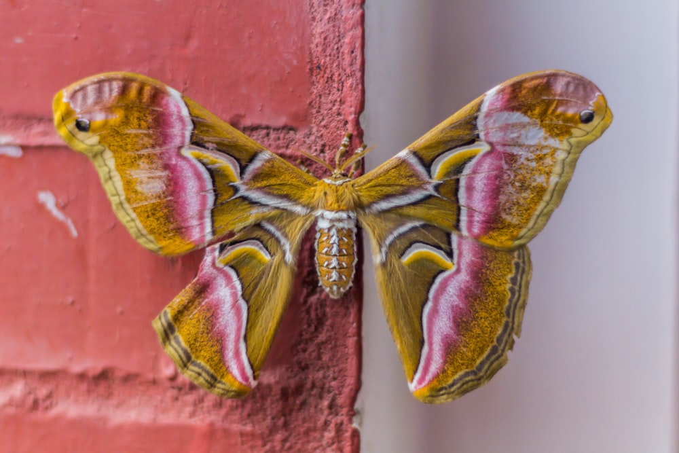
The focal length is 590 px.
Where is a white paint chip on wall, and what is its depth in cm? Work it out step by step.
Position in the image: (56, 211)
Endpoints: (40, 191), (77, 236)
Size in the image = √((77 − 40)² + (236 − 191)²) = 58 px
Physical size ≈ 1.5 cm
Distance from the camera = focal length × physical size / size in the image = 590 × 1.5 / 58 = 15.3 cm
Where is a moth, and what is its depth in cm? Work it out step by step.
Position in the image: (399, 205)
Endpoints: (114, 209), (542, 225)
Size in the image = √((542 − 114)² + (225 − 209)²) = 428 px
Physical size ≈ 10.1 cm
Distance from the camera = focal length × physical size / size in the image = 590 × 10.1 / 428 = 13.9 cm
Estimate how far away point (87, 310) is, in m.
0.153
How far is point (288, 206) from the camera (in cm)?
14.6
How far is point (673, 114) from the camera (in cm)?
18.9
